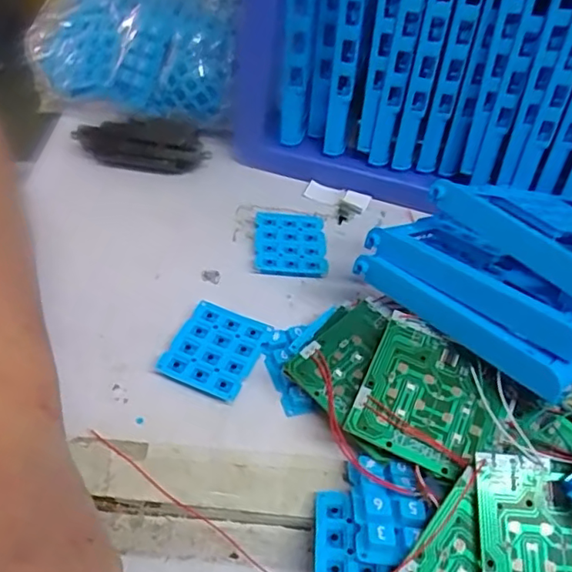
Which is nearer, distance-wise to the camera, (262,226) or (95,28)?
(262,226)

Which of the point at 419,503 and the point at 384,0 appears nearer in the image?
the point at 419,503

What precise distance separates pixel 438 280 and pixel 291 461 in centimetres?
12.5

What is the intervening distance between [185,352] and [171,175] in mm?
177

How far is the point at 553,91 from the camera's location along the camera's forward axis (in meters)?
0.397

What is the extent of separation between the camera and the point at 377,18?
38.5cm

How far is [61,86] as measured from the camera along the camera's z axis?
0.471 m

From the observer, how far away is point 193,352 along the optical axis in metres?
0.328

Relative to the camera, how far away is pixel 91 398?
0.304 metres

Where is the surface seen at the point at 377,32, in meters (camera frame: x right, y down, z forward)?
(0.062, -0.174, 0.394)

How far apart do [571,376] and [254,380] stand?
0.164 meters

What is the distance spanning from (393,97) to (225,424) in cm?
26.7

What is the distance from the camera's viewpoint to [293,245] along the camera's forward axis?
0.404m

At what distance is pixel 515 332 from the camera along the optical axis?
284 mm

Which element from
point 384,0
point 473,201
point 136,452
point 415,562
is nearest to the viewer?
point 415,562

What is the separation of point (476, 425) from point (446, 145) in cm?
24.4

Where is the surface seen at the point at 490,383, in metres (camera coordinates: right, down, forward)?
(0.105, 0.050, 0.294)

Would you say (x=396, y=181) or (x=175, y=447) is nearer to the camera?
(x=175, y=447)

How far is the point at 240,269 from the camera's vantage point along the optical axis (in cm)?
39.1

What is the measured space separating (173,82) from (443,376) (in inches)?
12.61

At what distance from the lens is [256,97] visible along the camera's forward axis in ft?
1.440

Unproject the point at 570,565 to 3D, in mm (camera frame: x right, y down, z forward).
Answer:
(123, 121, 249)

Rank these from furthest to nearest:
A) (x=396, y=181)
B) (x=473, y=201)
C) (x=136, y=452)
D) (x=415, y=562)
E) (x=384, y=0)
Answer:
(x=396, y=181)
(x=384, y=0)
(x=473, y=201)
(x=136, y=452)
(x=415, y=562)
